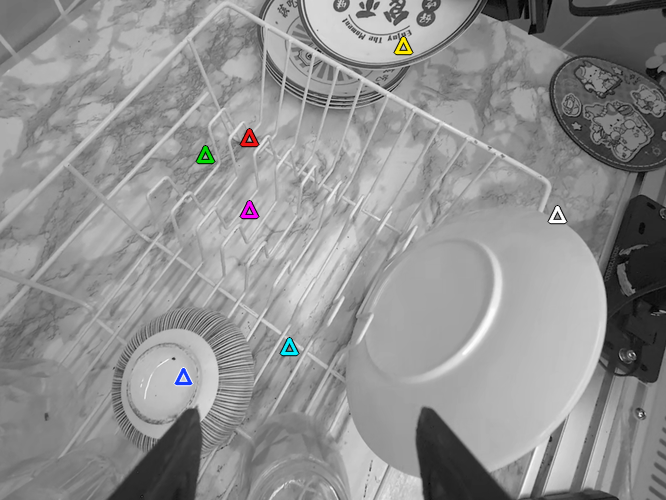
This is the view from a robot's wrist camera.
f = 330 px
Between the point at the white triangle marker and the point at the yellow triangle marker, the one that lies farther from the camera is the point at the white triangle marker.
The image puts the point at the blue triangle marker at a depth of 22.6 centimetres.
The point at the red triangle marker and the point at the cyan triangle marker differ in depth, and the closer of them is the point at the cyan triangle marker.
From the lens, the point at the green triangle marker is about 37.1 centimetres away.
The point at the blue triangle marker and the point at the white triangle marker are 43.0 centimetres apart.
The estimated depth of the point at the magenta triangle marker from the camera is 35.9 centimetres.
